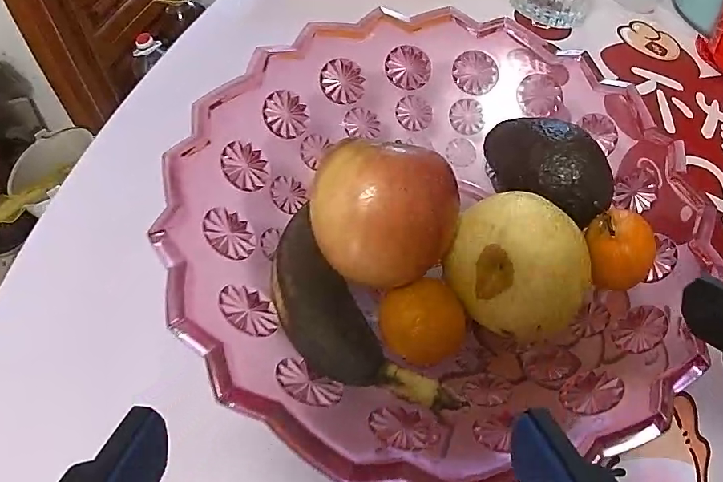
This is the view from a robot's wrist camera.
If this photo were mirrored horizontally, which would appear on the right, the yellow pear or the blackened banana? the blackened banana
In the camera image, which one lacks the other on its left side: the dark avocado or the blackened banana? the blackened banana
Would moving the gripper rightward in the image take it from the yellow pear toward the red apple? no
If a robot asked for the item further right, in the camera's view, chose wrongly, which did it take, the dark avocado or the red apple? the red apple
